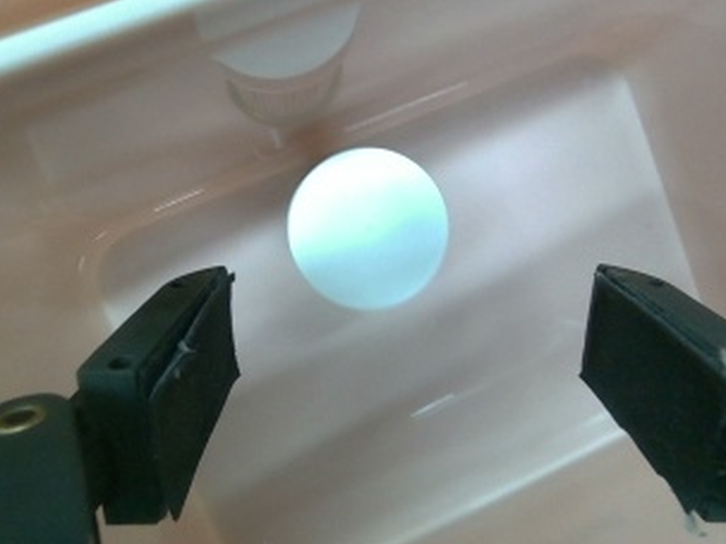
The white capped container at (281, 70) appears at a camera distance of 12.1 cm.
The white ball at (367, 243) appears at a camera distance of 13.0 cm.
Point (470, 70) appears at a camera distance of 18.5 cm.
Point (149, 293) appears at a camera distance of 17.6 cm.
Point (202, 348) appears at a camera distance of 8.5 cm.
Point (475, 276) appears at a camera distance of 19.2 cm.
